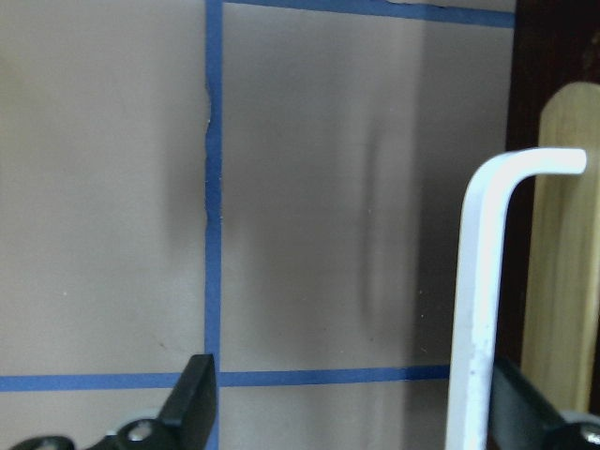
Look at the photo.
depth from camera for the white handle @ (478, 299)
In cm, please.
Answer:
14.1
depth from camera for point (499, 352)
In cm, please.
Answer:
19.6
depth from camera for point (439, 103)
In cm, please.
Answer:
29.0
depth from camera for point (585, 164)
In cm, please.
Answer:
15.6
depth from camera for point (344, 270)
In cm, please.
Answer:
28.8
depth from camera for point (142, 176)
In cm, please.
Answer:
26.4
